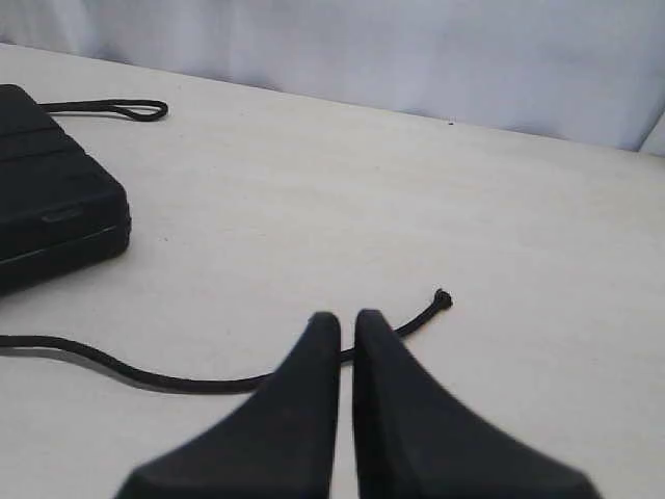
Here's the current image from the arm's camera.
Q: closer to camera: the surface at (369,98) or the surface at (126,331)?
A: the surface at (126,331)
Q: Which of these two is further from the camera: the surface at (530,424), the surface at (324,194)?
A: the surface at (324,194)
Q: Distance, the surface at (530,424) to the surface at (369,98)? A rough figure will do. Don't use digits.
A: fifty centimetres
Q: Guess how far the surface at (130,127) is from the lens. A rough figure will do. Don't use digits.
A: fifty-five centimetres
